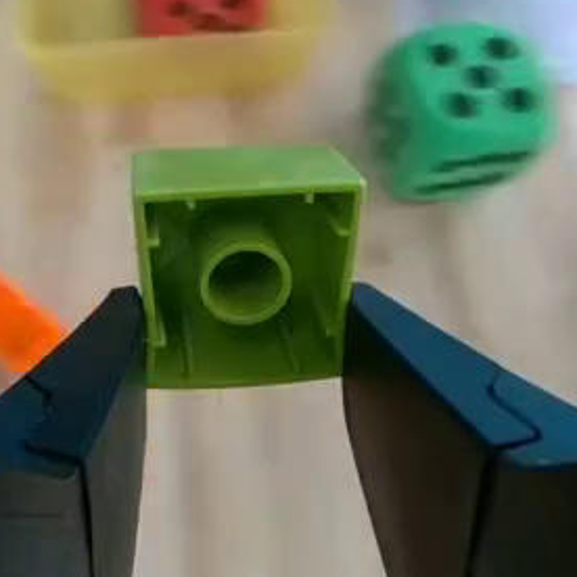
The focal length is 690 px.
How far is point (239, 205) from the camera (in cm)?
10.9
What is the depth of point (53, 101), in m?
0.446
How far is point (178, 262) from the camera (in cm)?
11.0
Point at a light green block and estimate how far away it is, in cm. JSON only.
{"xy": [247, 266], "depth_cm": 11.0}
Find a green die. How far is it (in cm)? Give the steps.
Location: (463, 105)
Edges: (370, 130), (549, 86)
Span in pixels = √((549 - 370)² + (130 - 86)²) = 184 px
Actual span ≈ 9.8 cm
Distance = focal length · actual span / span in pixels = 690 · 9.8 / 184 = 36.8 cm
